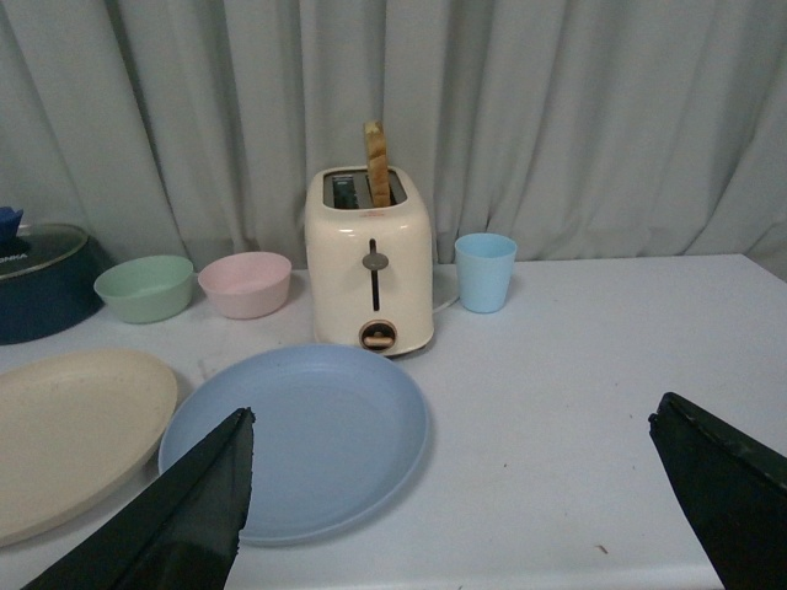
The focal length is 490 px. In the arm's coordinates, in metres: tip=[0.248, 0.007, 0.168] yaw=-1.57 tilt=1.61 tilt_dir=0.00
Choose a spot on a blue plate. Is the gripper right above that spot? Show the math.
Blue plate: pixel (342, 417)
Going straight down, the gripper lands: below the picture
Offset right in the picture ≈ -0.064 m
Offset up in the picture ≈ 0.286 m
Picture right, in the arm's axes = (cos(yaw), sin(yaw)) = (cos(-1.57), sin(-1.57)) = (0.001, -1.000)
Picture up, in the arm's axes = (-sin(yaw), cos(yaw)) = (1.000, 0.001)
Move = offset right · picture right + offset up · picture up = -0.064 · (0.001, -1.000) + 0.286 · (1.000, 0.001) = (0.286, 0.064) m
Target = tip + move = (0.248, 0.007) + (0.286, 0.064) = (0.534, 0.071) m
Distance to move = √(0.286² + 0.064²) = 0.293 m
Lined up (within 0.02 m)? 0.293 ≥ 0.02, so no
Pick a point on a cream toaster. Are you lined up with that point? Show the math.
Cream toaster: pixel (367, 251)
Going straight down, the gripper lands: below the picture
Offset right in the picture ≈ -0.038 m
Offset up in the picture ≈ 0.360 m
Picture right, in the arm's axes = (cos(yaw), sin(yaw)) = (cos(-1.57), sin(-1.57)) = (0.001, -1.000)
Picture up, in the arm's axes = (-sin(yaw), cos(yaw)) = (1.000, 0.001)
Move = offset right · picture right + offset up · picture up = -0.038 · (0.001, -1.000) + 0.360 · (1.000, 0.001) = (0.360, 0.038) m
Target = tip + move = (0.248, 0.007) + (0.360, 0.038) = (0.608, 0.045) m
Distance to move = √(0.360² + 0.038²) = 0.362 m
Lined up (within 0.02 m)? 0.362 ≥ 0.02, so no
